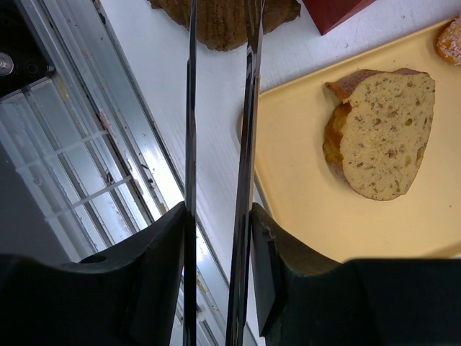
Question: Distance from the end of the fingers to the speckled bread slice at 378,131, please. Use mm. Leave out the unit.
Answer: 175

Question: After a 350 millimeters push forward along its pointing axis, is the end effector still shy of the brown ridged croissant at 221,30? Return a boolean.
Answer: false

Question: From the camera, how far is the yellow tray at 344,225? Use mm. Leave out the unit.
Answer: 286

